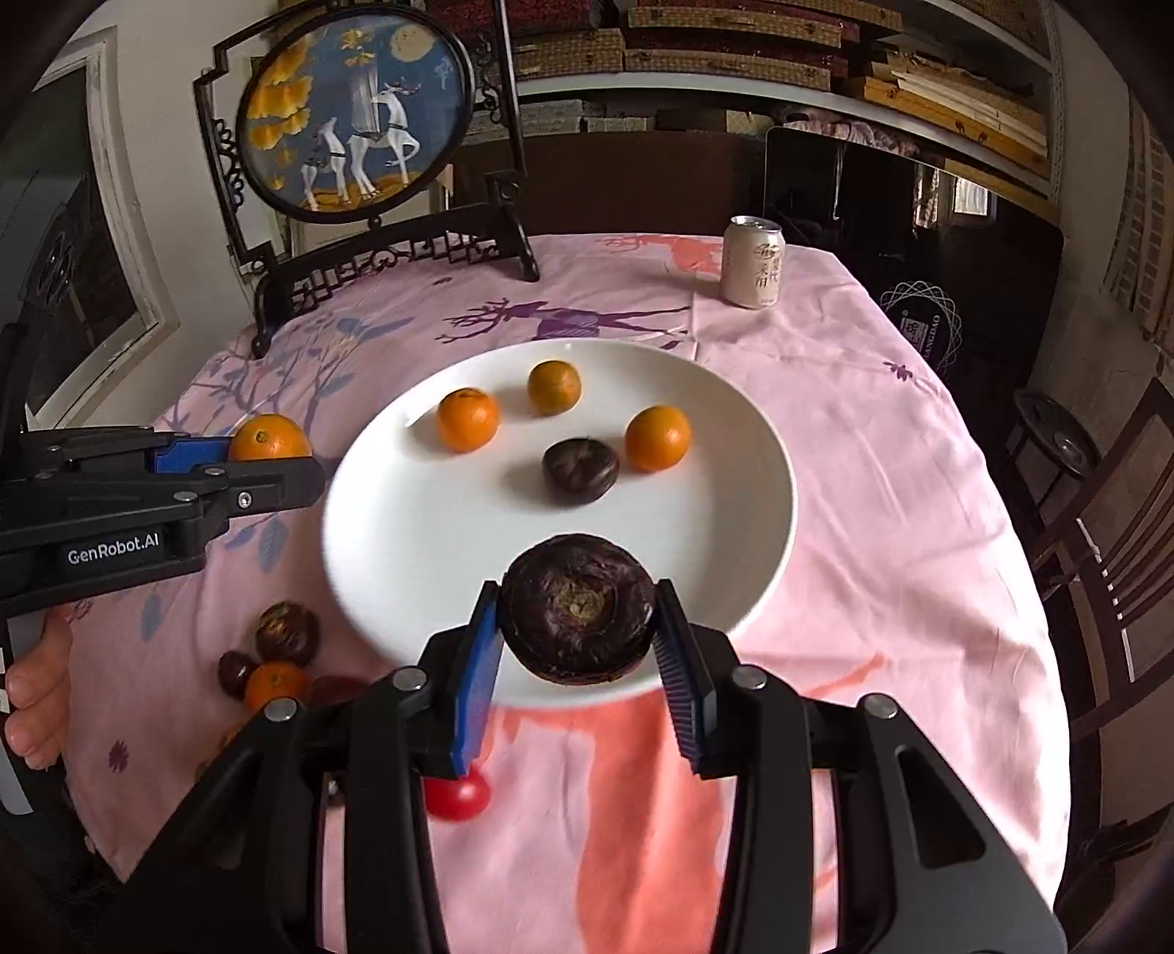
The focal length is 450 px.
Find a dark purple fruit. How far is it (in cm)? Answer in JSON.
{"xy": [580, 470], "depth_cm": 23.8}
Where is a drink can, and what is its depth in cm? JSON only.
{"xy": [754, 263], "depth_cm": 38.5}
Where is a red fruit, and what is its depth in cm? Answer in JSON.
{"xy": [459, 797], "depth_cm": 13.4}
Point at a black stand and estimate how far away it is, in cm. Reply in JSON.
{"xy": [360, 125], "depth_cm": 36.6}
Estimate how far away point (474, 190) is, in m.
1.06
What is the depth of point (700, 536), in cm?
22.7
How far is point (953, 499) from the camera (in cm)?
22.0
